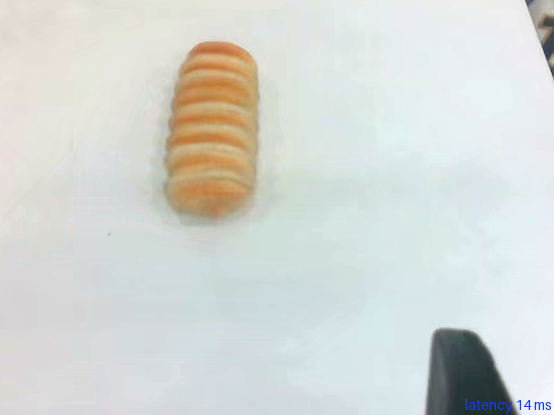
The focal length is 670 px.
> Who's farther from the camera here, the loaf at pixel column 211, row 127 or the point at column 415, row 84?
point at column 415, row 84
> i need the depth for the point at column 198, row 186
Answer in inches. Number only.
17.7
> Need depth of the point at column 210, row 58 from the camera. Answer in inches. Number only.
19.7
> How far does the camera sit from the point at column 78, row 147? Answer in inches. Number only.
19.6
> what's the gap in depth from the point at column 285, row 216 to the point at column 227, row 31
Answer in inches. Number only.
3.4
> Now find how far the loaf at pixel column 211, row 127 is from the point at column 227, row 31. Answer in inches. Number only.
5.3
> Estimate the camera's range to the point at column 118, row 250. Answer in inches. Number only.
18.0
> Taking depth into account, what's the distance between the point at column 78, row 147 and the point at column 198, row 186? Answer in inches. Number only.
4.3
